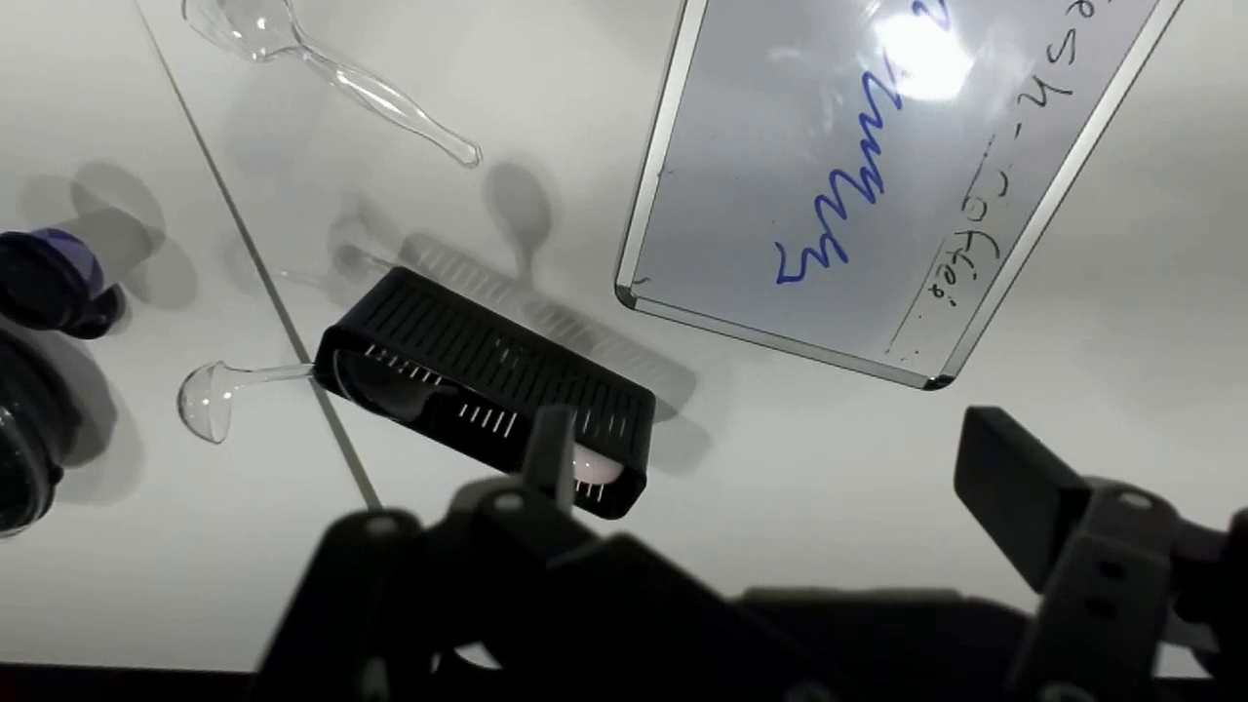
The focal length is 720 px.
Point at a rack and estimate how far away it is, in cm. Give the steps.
Location: (487, 346)
Edges: (342, 317), (646, 469)
Apparent size = sqrt((646 - 342)^2 + (469 - 317)^2) = 340 px
Physical size ≈ 25.0 cm
Distance = focal length * physical size / apparent size = 720 * 25.0 / 340 = 52.9 cm
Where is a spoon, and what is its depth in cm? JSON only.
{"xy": [389, 386], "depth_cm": 48.0}
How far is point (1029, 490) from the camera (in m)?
0.13
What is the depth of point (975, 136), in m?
0.49
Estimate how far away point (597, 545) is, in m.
0.10
